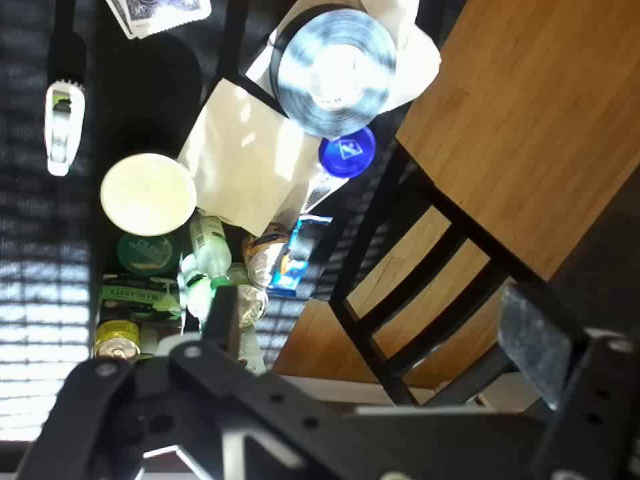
- 3D dist point (161, 328) to point (25, 416): 379 mm
- point (394, 377) rearward offset from point (35, 299): 639 mm
- sensor-to-point (161, 328) distance: 654 mm
